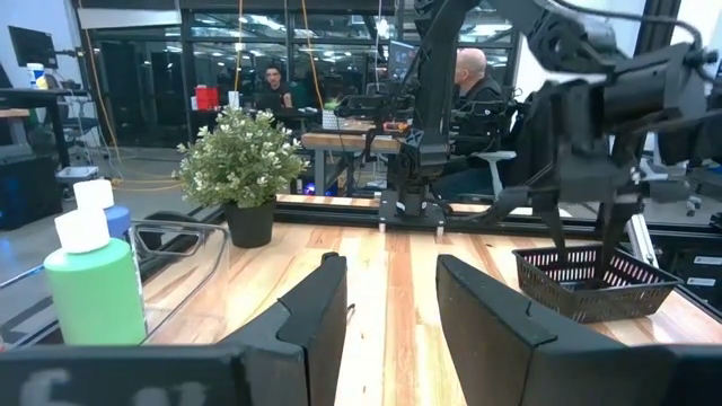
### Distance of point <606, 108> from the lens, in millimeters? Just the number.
370

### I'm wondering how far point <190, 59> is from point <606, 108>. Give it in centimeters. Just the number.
443.9

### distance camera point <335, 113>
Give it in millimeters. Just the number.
1986

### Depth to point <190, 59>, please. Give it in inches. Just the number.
155.8

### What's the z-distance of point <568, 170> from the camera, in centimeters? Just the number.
37.5

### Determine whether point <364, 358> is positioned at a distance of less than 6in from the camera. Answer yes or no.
No

